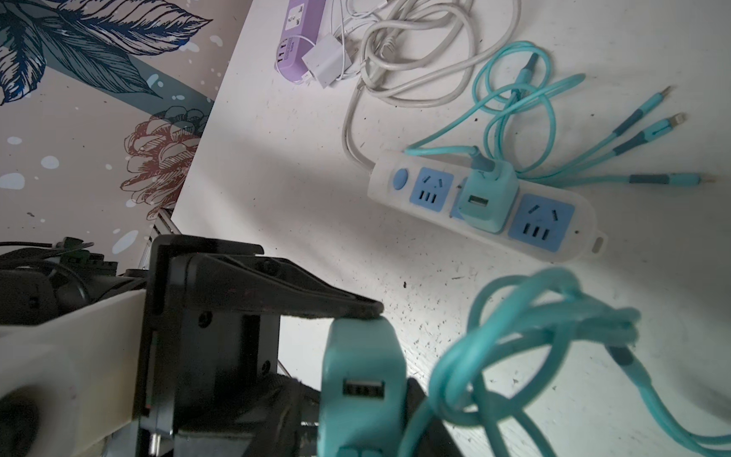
- the spot at (x=388, y=34) observed depth: 35.3 centimeters
- the spot at (x=221, y=332)/the spot at (x=313, y=41) farther from lens: The spot at (x=313, y=41)
- nearer of the spot at (x=561, y=111) and the spot at (x=474, y=206): The spot at (x=474, y=206)
